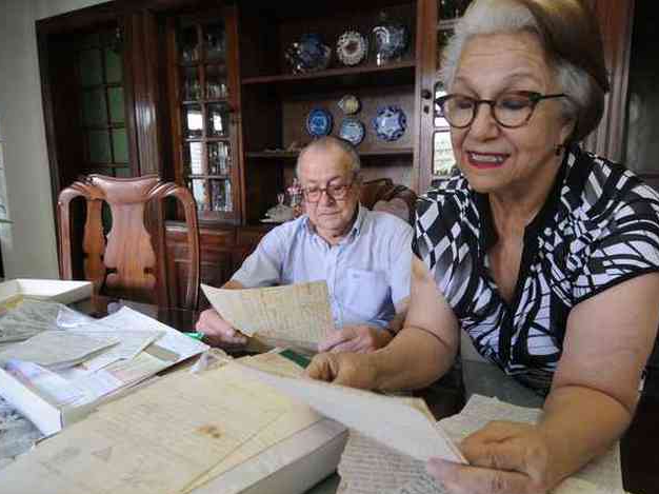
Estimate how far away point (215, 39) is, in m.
2.616
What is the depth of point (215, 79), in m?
2.678
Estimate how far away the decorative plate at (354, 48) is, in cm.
249.8
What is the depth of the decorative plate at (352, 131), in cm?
266.4
